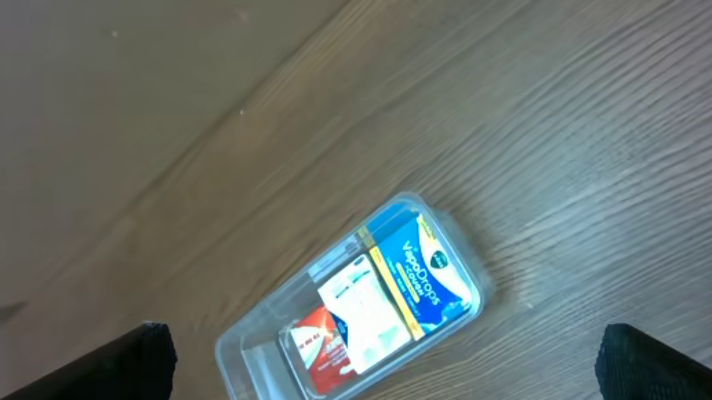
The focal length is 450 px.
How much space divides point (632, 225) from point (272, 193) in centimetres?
44.8

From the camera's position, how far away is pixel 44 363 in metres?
0.93

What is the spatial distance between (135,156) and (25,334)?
1.834 feet

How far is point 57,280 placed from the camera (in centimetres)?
93.0

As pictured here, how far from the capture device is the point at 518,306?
0.46 metres

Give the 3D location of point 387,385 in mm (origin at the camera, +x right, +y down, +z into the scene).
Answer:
(37, 218, 530)

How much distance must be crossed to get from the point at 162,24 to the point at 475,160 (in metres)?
0.39

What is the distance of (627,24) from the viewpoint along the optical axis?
42.0 cm

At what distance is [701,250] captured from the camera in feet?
1.24

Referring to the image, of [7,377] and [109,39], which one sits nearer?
[109,39]

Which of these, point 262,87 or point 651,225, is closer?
point 651,225

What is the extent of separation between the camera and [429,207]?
0.52 meters

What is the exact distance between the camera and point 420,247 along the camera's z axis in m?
0.48

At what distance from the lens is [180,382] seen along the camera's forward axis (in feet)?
2.35

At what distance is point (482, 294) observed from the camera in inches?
17.91

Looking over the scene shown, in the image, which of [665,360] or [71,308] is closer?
[665,360]

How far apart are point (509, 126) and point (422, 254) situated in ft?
0.55

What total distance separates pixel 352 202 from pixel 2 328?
930 millimetres

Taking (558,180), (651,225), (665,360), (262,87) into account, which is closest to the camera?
(665,360)

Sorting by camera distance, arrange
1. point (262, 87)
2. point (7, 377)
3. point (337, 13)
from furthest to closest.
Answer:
point (7, 377), point (262, 87), point (337, 13)

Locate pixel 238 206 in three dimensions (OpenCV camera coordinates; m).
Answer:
(-0.175, 0.009, 0.680)

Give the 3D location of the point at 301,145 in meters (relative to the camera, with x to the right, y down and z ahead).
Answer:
(-0.075, -0.076, 0.624)

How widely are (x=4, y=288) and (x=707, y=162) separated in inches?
45.10
